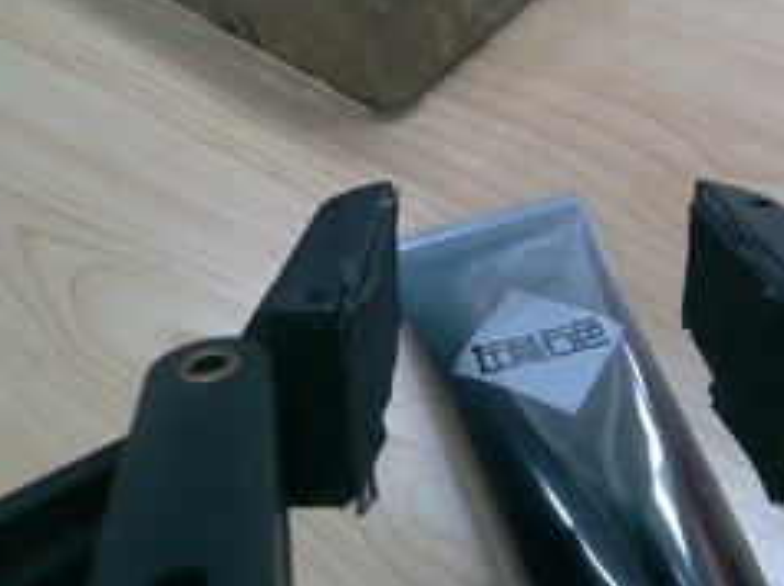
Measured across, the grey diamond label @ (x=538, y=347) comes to 0.028 m.
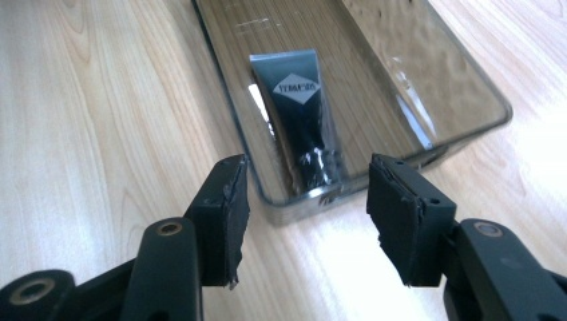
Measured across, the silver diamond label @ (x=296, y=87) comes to 0.028 m.
